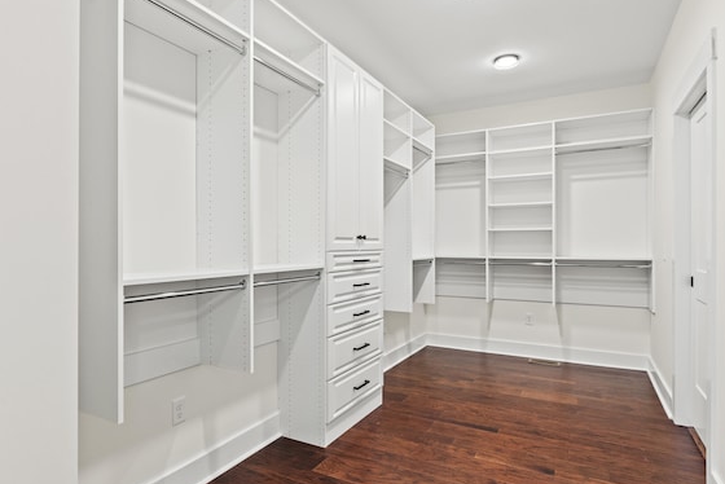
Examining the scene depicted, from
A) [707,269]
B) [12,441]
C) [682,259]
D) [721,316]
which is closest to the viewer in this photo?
[12,441]

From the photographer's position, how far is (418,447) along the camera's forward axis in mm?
2642

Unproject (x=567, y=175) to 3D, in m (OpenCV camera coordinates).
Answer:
(2.12, -0.69, 4.64)

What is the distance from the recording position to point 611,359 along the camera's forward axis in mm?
4469

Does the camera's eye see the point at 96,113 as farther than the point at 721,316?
No

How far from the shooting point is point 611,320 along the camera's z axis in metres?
4.48

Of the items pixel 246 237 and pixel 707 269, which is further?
pixel 707 269

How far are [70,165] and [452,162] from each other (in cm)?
436

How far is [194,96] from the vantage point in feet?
7.29

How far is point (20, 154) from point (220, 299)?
109 cm

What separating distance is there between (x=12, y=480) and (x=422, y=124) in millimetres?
4221

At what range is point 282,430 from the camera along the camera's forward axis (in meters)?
2.77

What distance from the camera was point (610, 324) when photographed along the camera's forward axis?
4486 millimetres

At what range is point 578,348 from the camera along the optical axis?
183 inches

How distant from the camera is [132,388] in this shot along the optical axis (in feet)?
6.25

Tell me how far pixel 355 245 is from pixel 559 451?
5.74 ft

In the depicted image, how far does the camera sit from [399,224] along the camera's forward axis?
13.3 feet

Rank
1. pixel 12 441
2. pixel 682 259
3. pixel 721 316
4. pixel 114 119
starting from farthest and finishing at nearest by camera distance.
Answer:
1. pixel 682 259
2. pixel 721 316
3. pixel 114 119
4. pixel 12 441

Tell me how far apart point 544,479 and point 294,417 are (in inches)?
56.9

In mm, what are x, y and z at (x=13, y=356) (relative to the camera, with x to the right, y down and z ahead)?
(-949, 311, 1167)

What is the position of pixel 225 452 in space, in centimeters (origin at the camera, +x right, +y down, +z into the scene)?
(-74, 114, 235)

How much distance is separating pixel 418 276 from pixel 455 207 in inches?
40.2

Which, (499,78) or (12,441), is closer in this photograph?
(12,441)
